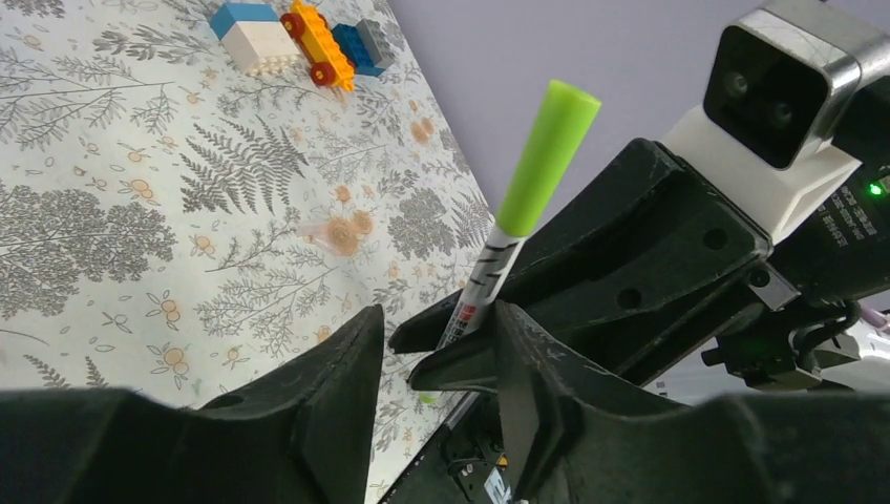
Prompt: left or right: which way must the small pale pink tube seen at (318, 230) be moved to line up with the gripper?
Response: right

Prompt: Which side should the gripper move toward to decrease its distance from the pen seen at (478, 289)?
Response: right

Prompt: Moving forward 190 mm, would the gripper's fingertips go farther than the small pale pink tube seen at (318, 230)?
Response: no

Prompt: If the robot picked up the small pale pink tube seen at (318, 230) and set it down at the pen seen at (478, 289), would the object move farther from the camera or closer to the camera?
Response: closer

